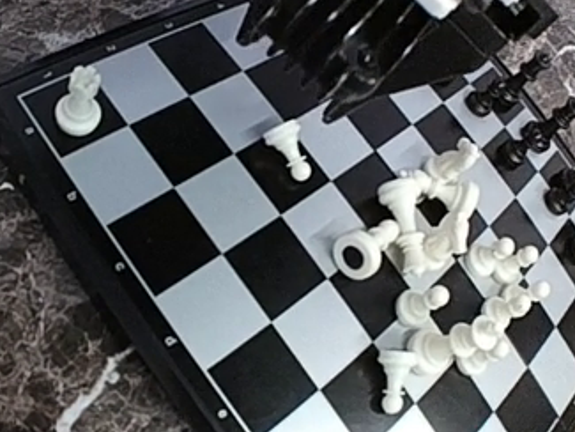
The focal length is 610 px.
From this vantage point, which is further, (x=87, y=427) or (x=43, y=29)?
(x=43, y=29)

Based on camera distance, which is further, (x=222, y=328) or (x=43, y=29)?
(x=43, y=29)

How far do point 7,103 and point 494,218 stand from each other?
23.3 cm

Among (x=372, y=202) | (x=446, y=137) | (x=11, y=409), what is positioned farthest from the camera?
(x=446, y=137)

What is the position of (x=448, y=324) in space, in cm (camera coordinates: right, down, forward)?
(7.2, 4.8, 26.1)

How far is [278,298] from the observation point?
0.754 feet

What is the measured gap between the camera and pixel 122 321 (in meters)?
0.202

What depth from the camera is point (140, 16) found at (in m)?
0.278

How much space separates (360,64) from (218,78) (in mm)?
143

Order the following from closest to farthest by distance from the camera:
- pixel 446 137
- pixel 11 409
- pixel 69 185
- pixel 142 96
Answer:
pixel 11 409, pixel 69 185, pixel 142 96, pixel 446 137

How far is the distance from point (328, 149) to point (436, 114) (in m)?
0.077

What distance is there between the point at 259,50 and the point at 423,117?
92 millimetres

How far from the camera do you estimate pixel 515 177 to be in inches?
12.51

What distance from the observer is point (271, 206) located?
24.5 cm

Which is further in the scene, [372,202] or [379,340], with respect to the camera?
[372,202]

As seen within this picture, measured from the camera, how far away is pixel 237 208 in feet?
0.781

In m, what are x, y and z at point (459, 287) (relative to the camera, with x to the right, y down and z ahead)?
(0.079, 0.032, 0.271)

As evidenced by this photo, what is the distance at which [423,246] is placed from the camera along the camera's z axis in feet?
0.849

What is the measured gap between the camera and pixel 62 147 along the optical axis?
217 mm

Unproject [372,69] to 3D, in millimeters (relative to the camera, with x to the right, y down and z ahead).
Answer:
(19, -31, 129)

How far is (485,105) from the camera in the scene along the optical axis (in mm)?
320

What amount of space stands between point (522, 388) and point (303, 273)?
0.123m

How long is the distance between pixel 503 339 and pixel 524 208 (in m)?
0.079
